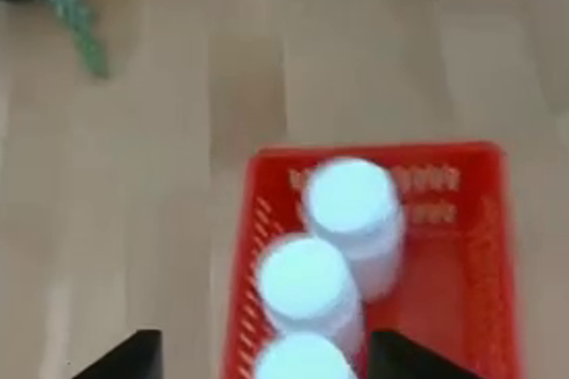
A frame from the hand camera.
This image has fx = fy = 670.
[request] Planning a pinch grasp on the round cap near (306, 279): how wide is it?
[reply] approx. 3.7 cm
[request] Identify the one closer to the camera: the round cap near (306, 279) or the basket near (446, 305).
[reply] the round cap
